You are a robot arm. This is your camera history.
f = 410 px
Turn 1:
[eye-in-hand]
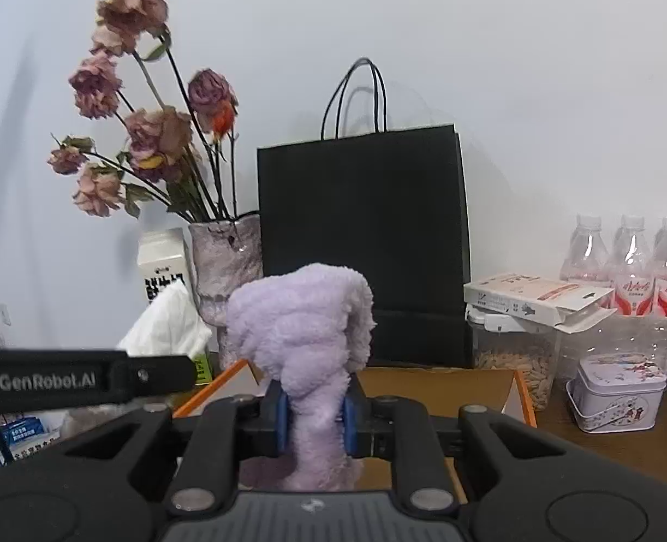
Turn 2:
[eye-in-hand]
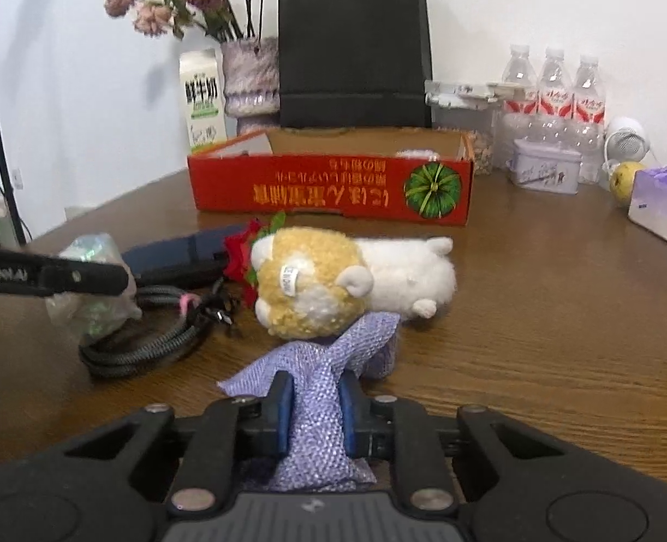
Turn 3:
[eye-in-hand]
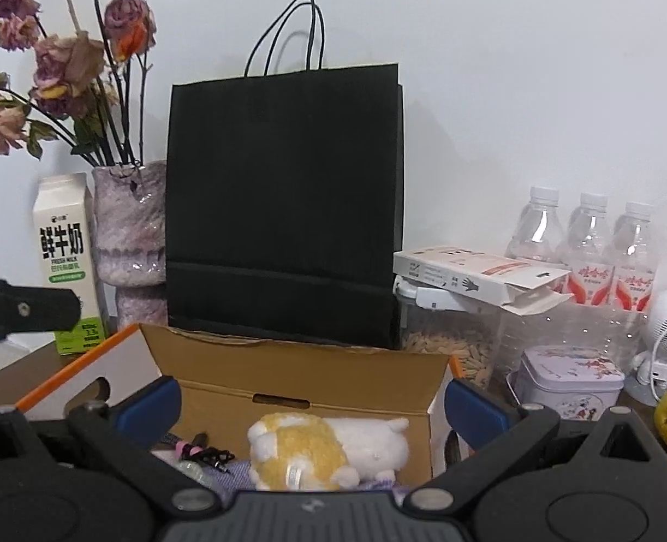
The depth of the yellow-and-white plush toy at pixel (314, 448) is 215 mm.
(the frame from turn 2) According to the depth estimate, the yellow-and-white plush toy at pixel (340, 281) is 191 mm from the camera.
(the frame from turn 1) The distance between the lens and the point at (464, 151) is 496 mm.
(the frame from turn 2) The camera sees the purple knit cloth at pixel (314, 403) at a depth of 114 mm.
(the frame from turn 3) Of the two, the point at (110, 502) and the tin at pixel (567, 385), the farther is the tin at pixel (567, 385).
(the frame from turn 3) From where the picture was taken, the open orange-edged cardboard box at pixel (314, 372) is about 383 mm away.
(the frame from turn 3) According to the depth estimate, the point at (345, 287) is 385 mm from the camera.
